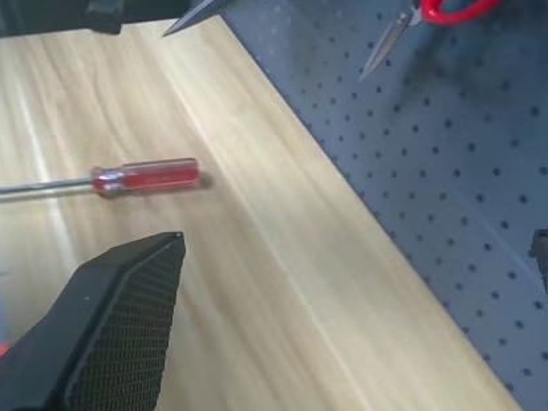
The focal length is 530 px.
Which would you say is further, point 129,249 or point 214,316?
point 214,316

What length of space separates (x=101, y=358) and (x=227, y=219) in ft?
1.160

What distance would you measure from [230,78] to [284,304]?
26.6 centimetres

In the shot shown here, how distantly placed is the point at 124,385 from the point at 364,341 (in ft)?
1.020

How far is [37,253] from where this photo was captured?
1.250ft

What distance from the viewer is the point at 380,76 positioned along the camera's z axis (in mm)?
379

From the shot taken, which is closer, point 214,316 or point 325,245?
point 214,316

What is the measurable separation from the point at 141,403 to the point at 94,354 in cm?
1.9

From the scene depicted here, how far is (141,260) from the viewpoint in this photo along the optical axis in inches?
3.34

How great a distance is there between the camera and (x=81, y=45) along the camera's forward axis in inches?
21.51

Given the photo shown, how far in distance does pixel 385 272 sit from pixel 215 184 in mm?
158

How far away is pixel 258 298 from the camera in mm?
379

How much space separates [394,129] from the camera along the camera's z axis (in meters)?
0.382

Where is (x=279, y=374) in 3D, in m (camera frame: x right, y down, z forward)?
(0.004, 0.111, 0.345)

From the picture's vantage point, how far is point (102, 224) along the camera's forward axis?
404 millimetres

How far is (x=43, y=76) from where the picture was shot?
50.8 centimetres

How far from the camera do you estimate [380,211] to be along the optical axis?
0.431 metres

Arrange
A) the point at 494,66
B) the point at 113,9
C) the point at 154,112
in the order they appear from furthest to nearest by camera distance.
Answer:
1. the point at 154,112
2. the point at 494,66
3. the point at 113,9

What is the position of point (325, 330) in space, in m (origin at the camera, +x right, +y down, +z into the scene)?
(0.037, 0.088, 0.368)

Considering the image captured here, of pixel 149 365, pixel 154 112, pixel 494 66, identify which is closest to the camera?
pixel 149 365

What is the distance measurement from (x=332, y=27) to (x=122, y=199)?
218 mm

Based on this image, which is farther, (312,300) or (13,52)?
(13,52)

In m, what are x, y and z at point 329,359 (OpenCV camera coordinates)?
(0.038, 0.105, 0.355)
